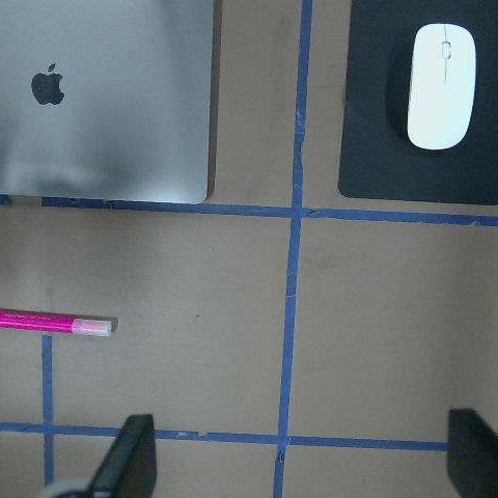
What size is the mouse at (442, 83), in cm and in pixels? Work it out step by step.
Physical span ≈ 11.1 cm
Endpoints: (437, 149), (447, 24)
Apparent span = √((447 − 437)² + (149 − 24)²) = 125 px
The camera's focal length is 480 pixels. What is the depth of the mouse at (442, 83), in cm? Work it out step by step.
Distance = focal length × physical span ÷ apparent span = 480 × 11.1 ÷ 125 = 42.6 cm
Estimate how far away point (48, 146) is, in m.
0.460
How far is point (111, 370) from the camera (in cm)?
49.9
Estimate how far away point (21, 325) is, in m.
0.483
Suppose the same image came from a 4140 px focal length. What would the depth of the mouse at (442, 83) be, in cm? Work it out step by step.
Distance = focal length × physical span ÷ apparent span = 4140 × 11.1 ÷ 125 = 367.6 cm
